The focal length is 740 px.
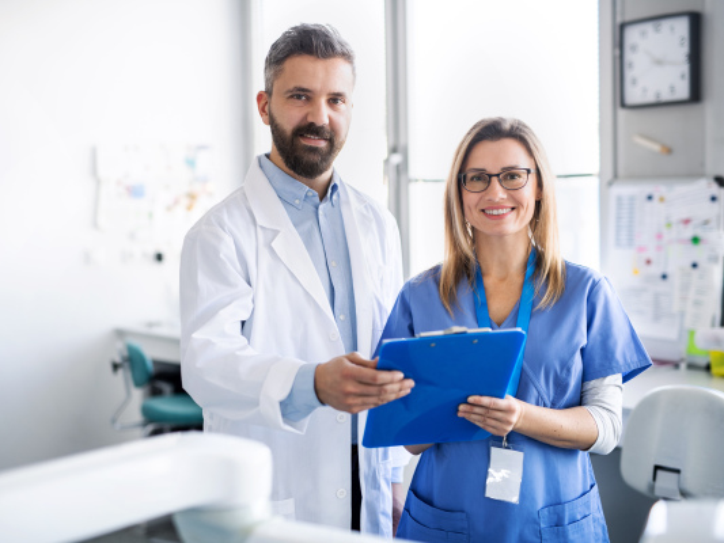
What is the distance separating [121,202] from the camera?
4088mm

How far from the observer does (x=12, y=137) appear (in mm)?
3705

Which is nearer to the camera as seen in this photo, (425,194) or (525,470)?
(525,470)

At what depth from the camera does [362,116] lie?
3983 mm

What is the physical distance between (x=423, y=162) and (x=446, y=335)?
8.74 feet

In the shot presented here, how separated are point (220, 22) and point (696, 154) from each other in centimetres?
302

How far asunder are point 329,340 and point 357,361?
0.39 metres

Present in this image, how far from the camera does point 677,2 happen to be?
2645 millimetres

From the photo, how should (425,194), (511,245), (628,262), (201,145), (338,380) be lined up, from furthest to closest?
1. (201,145)
2. (425,194)
3. (628,262)
4. (511,245)
5. (338,380)

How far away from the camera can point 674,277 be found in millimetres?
2704

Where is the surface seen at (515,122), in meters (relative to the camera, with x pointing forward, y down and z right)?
(1.58, -0.32, 0.33)

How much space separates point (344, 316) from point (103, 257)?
2689 millimetres

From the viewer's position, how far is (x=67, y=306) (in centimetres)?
394

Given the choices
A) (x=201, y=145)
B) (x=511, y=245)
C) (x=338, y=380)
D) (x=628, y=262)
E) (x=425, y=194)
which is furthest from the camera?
(x=201, y=145)

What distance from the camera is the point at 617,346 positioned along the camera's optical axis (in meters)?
1.47

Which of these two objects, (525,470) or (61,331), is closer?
(525,470)

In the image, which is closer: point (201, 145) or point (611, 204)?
point (611, 204)

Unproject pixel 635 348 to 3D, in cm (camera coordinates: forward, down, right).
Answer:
(149, 15, 55)

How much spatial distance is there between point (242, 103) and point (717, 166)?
2.97 m

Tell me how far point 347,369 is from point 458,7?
2743 millimetres

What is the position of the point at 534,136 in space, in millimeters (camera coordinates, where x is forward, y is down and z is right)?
(1579, -287, 366)

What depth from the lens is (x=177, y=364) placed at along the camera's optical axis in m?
4.10

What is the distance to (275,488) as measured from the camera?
1.67 metres
